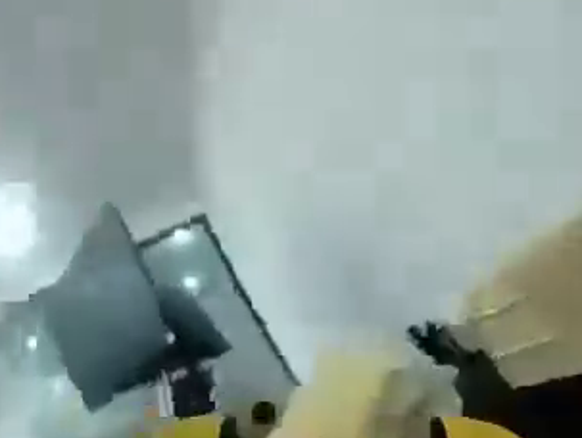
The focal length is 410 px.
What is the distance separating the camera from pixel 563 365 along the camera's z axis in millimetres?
360

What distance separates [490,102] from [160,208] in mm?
2604

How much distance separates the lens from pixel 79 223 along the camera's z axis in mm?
2472

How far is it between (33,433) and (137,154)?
224.1 centimetres

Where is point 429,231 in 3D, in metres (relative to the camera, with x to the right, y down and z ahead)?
(0.302, 0.027, 0.857)

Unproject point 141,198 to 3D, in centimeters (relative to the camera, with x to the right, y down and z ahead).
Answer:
(-102.7, -14.1, 265.0)

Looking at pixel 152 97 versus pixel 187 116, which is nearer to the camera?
pixel 152 97

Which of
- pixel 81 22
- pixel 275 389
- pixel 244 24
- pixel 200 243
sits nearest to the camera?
pixel 244 24

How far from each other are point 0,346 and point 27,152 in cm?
178.5

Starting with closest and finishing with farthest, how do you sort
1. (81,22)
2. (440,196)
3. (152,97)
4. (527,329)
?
(527,329)
(440,196)
(81,22)
(152,97)

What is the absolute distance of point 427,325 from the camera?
0.899m

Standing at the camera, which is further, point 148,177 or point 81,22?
point 148,177

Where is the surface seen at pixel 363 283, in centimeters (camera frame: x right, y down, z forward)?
(22.5, 20.0, 124.1)

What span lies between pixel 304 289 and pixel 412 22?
1.321 m

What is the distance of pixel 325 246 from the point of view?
139.3cm

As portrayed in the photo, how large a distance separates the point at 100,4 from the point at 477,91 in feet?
5.291

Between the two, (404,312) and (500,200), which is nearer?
(500,200)

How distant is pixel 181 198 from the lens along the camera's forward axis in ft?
9.524

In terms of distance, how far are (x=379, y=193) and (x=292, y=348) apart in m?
1.736

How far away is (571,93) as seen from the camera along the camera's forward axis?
0.435 meters

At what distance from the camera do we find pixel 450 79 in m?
0.631

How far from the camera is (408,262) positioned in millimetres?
976

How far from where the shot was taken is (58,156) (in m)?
1.982
